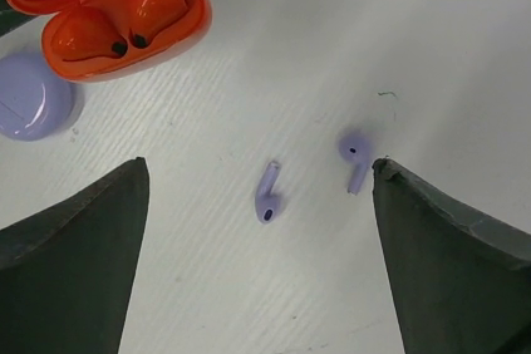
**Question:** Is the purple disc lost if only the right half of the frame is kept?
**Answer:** Yes.

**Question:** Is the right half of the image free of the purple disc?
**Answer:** Yes.

